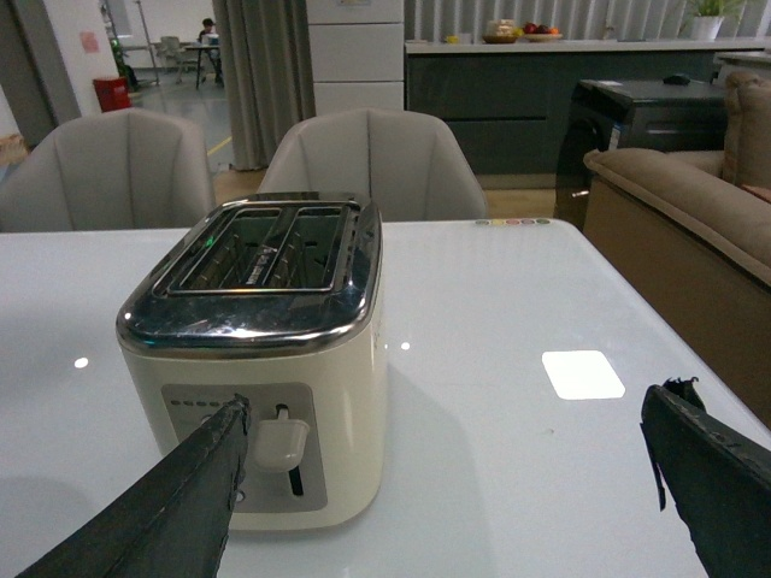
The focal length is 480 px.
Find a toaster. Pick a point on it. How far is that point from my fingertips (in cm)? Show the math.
Where the fingertips would meet: at (425, 402), depth ≈ 10.0 cm
Toaster: at (259, 363), depth ≈ 25.6 cm
Ahead = object depth − fingertip depth = 25.6 − 10.0 = 15.6 cm
Right of the fingertips ≈ -7.6 cm
Down from the fingertips ≈ 1.4 cm
Total distance = √(ahead² + right² + down²) = √(15.6² + (-7.6)² + 1.4²) = 17.4 cm
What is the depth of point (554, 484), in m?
0.395
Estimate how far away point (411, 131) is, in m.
1.026
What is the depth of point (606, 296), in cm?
65.0
